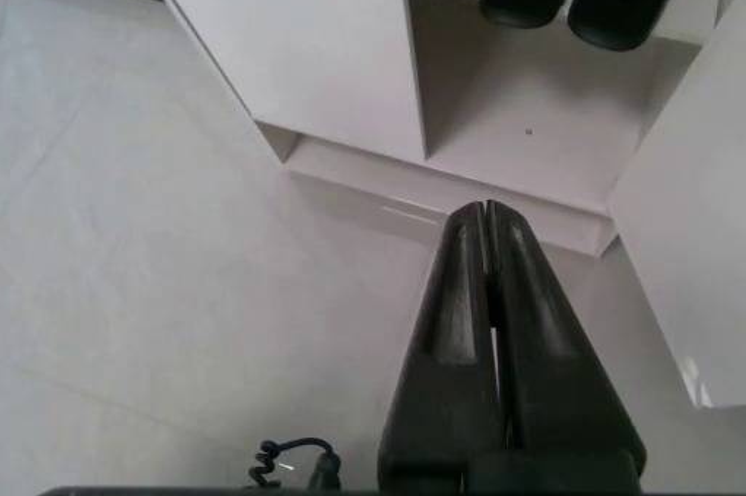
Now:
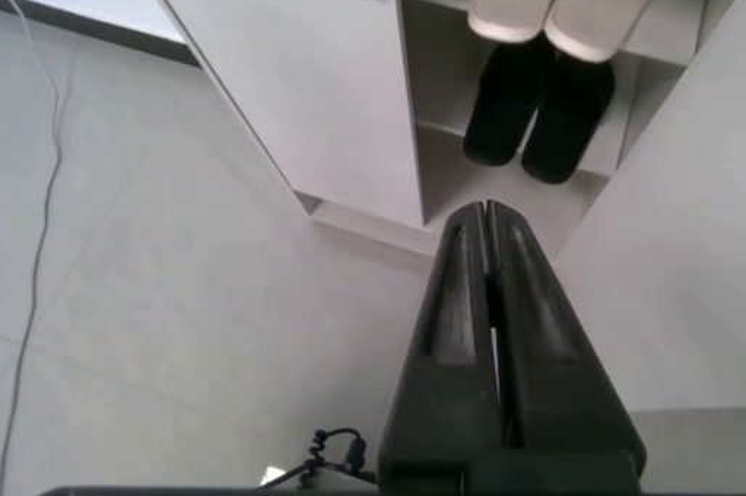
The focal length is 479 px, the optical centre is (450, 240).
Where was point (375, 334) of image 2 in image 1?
[364, 313]
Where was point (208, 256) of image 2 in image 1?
[155, 217]
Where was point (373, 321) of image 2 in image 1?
[361, 296]
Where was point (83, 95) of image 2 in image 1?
[18, 33]
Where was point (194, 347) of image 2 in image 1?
[133, 332]
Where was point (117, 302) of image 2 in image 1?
[40, 276]
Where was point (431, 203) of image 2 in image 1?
[435, 133]
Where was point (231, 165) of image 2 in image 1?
[190, 110]
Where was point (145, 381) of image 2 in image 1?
[68, 375]
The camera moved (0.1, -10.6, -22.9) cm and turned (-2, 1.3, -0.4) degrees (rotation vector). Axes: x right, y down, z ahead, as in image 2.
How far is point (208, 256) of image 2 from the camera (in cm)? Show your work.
In image 1: (155, 217)
Lens distortion: small
Corrected for the turn = (155, 217) rotated by (2, -1.3, 0.4) degrees = (139, 198)
Disparity in x = 139 − 208 = -69 px
Pixels from centre = 139 − 450 = -311 px
Depth = (focal length × move right − pixels from centre × move ahead) ÷ disparity = (479 × 0.1 − (-311) × (-22.9)) ÷ (-69) = (47.9 − 7121.9) ÷ (-69) = -7074 ÷ (-69) = 102.5 cm
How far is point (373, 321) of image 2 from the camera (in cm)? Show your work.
In image 1: (361, 296)
Lens distortion: small
Corrected for the turn = (361, 296) rotated by (2, -1.3, 0.4) degrees = (350, 279)
Disparity in y = 279 − 321 = -42 px
Pixels from centre = 279 − 240 = 39 px
Depth = (focal length × move down − pixels from centre × move ahead) ÷ disparity = (479 × (-10.6) − 39 × (-22.9)) ÷ (-42) = (-5077.4 − (-893.1)) ÷ (-42) = -4184.3 ÷ (-42) = 99.6 cm
